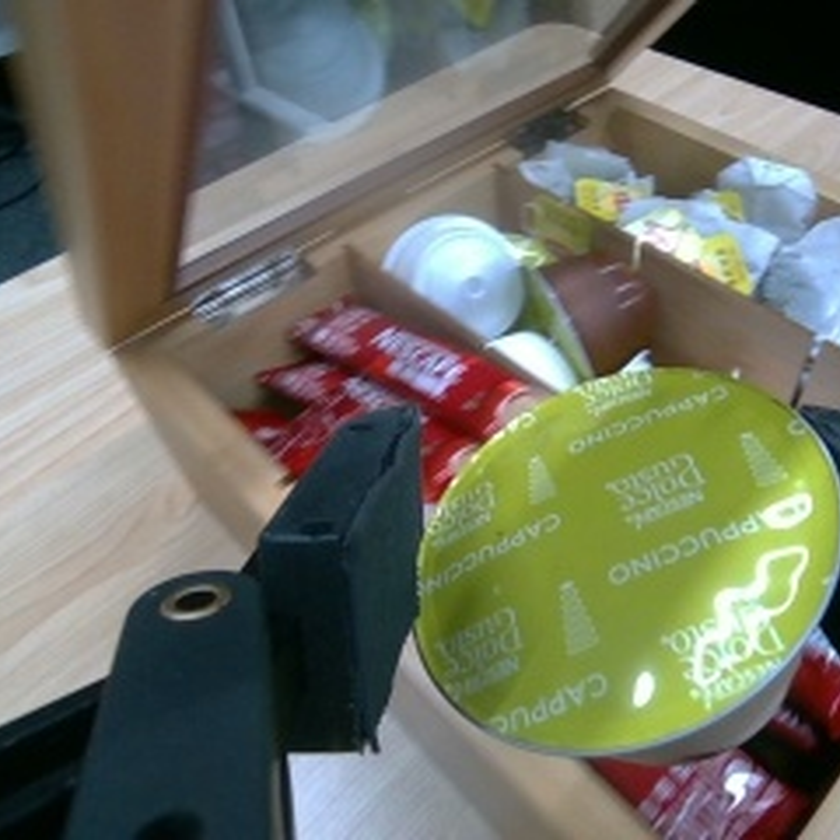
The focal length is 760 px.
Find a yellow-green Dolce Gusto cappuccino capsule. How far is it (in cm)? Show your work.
Pixel: (631, 551)
Edges: (425, 545), (833, 578)
Size in the image = √((833 - 425)² + (578 - 545)²) = 409 px
True size ≈ 4.3 cm
Distance from the camera = focal length · true size / size in the image = 760 · 4.3 / 409 = 8.0 cm
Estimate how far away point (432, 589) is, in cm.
8.3
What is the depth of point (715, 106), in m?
0.465
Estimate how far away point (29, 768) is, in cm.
6.1
